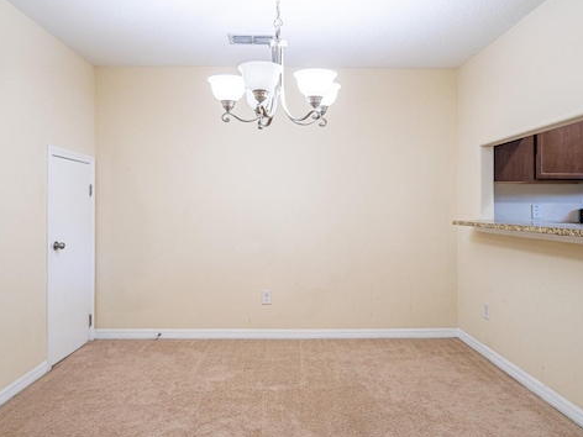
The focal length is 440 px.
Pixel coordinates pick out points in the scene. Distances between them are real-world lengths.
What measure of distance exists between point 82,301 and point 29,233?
3.31 ft

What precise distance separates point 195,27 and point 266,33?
1.60 ft

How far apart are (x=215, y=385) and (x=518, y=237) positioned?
7.42 ft

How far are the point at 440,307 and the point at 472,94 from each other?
1885 millimetres

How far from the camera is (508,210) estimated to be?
12.8ft

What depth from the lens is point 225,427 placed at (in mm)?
2364

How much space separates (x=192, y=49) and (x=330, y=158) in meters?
1.47

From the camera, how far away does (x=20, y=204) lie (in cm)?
278

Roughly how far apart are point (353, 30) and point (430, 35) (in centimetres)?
57

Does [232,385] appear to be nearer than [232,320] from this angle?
Yes

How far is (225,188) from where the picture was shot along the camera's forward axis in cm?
392

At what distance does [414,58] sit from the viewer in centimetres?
362

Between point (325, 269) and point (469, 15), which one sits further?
point (325, 269)

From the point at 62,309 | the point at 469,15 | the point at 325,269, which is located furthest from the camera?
the point at 325,269

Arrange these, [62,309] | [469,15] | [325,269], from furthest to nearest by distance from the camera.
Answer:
1. [325,269]
2. [62,309]
3. [469,15]

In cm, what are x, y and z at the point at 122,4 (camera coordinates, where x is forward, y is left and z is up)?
(264, 103, 131)

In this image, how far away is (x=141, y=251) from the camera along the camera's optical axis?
12.9ft

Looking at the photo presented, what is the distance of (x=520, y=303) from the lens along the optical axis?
9.76 ft

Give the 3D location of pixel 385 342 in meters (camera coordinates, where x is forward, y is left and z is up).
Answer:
(3.82, -0.82, -1.07)

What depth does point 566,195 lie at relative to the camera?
13.0 ft

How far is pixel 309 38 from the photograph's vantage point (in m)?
3.19

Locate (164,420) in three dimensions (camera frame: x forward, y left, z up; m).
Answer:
(2.44, 0.69, -1.10)

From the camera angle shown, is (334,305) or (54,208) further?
(334,305)
